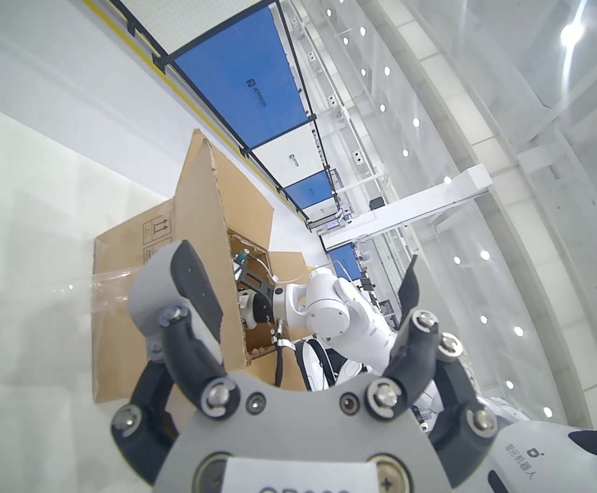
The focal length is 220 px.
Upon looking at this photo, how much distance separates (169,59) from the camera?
180.9 centimetres

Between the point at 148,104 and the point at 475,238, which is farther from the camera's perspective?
the point at 475,238

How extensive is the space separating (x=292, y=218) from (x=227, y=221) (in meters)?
4.587

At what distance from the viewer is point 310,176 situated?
4391mm

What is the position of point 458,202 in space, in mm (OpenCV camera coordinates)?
(4910, -1389, 6957)

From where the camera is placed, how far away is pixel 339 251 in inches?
323.06

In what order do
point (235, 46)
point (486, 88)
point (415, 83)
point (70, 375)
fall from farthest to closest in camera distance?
point (415, 83)
point (486, 88)
point (235, 46)
point (70, 375)

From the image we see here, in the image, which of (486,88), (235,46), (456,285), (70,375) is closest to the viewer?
(70,375)

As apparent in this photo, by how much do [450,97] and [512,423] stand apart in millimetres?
8953

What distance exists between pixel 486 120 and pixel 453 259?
504.1 cm

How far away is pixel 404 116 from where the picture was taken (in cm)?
805.1

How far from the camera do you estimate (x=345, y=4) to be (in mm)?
8063

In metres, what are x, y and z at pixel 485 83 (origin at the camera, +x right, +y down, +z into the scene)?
(5.321, -4.785, 6.030)

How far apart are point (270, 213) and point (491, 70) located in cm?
887.3

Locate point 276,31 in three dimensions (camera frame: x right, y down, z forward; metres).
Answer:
(-0.248, -1.908, 1.871)

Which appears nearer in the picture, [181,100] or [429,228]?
[181,100]

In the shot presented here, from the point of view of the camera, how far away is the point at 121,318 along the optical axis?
0.935 feet

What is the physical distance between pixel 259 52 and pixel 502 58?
729.6cm

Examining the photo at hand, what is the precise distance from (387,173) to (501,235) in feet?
14.523

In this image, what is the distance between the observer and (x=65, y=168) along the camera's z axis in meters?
0.324

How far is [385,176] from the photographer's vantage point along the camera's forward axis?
29.397ft

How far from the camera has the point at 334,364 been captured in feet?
8.085

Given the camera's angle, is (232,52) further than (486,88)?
No
